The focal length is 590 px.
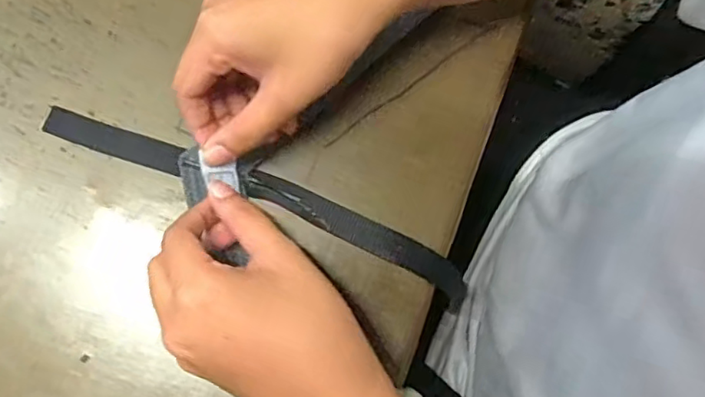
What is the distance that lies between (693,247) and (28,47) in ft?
1.17

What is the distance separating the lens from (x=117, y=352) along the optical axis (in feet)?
1.01

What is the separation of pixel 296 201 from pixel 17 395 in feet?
0.56

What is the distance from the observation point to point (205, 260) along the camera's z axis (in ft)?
0.84

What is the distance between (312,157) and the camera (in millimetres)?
338

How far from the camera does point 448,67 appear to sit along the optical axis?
354 mm

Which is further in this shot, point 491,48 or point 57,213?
point 491,48

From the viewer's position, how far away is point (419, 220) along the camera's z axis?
333 millimetres

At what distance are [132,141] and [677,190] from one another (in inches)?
10.78

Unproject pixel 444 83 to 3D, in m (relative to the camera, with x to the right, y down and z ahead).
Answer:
(0.054, -0.069, 0.352)

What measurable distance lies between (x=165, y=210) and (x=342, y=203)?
9.7cm

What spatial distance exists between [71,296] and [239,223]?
0.11m

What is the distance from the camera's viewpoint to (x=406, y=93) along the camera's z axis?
350 mm

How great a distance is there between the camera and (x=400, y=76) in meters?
0.35

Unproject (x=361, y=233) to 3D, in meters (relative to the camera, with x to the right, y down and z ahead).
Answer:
(0.004, 0.018, 0.328)

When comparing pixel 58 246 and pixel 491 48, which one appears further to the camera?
pixel 491 48

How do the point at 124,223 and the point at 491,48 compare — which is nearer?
the point at 124,223

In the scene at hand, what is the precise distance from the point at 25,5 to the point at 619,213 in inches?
13.70

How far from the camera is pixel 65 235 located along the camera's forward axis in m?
0.32

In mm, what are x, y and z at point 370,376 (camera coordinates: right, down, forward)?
(7, 75, 257)

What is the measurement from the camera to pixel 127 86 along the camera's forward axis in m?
0.34
